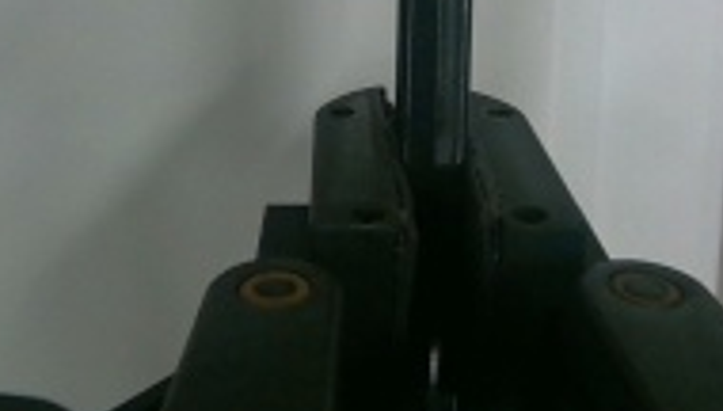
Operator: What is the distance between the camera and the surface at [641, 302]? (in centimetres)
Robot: Around 7.5 centimetres.
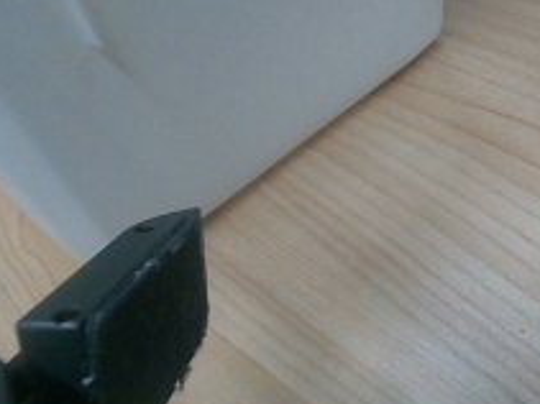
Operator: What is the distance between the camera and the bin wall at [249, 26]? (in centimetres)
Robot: Around 14.9 centimetres.
